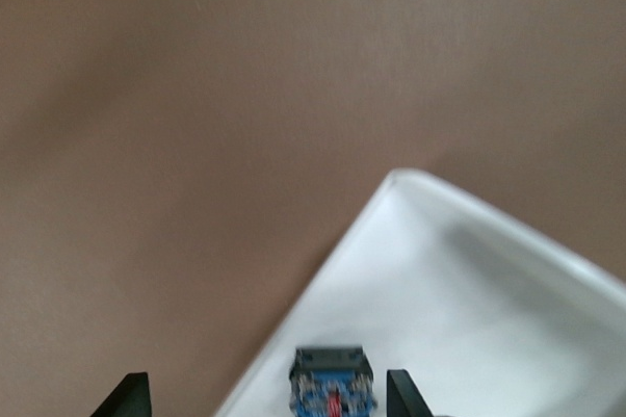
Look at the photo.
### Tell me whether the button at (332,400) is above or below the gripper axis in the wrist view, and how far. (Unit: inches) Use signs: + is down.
1.3

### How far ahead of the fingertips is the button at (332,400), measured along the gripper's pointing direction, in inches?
1.5

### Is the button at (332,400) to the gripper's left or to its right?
right

